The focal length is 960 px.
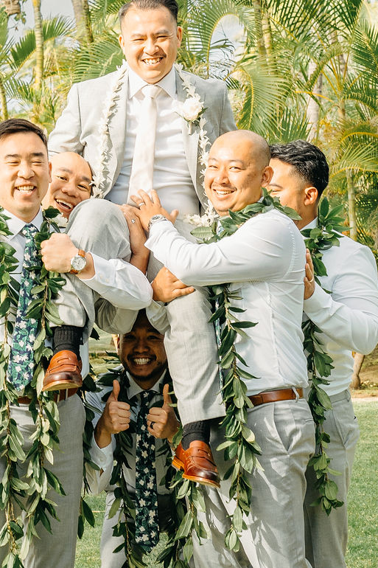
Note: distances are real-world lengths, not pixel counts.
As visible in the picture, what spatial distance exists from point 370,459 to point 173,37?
5.42 meters

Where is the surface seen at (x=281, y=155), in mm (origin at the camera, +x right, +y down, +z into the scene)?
(377, -528, 4009)

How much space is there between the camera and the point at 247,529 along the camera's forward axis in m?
3.56

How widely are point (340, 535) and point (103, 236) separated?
5.19 ft

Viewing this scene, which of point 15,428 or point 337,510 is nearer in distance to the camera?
point 15,428

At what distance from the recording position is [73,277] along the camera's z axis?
11.6 ft

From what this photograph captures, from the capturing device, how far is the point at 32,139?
3533mm

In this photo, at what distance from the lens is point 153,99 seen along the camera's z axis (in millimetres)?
4164

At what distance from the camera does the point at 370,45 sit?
38.2 feet

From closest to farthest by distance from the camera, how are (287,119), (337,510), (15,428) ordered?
(15,428) < (337,510) < (287,119)

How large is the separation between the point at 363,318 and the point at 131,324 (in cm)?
93

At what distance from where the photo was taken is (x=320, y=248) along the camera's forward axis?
4.13 metres

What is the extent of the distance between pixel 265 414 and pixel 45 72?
1192 centimetres

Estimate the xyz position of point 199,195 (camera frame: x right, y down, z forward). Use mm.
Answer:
(42, -378, 4128)

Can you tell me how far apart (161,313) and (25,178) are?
0.73m

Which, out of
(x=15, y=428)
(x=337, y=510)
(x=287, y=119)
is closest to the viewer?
(x=15, y=428)

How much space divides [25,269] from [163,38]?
4.04ft

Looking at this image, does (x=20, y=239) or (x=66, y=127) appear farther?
(x=66, y=127)

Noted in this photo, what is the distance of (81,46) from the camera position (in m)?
12.4

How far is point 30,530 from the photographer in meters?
3.36

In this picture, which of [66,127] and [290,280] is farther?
[66,127]

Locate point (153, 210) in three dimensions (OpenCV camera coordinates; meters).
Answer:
(-0.14, -0.29, 3.81)

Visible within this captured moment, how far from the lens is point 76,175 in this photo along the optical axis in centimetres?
414
